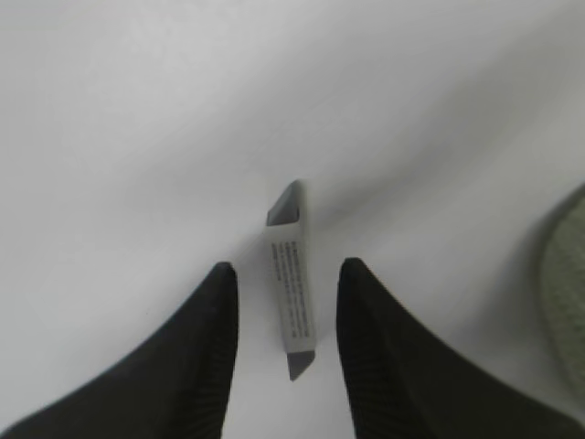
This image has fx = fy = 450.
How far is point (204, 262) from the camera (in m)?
0.144
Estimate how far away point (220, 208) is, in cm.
13.8
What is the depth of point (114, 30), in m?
0.119
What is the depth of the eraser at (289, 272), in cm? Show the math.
Real size ≈ 6.2 cm
Edges: (284, 190), (297, 379)
Size in pixels = √((297 - 284)² + (379 - 190)²) = 189 px
Distance = focal length × real size / size in pixels = 450 × 6.2 / 189 = 14.8 cm
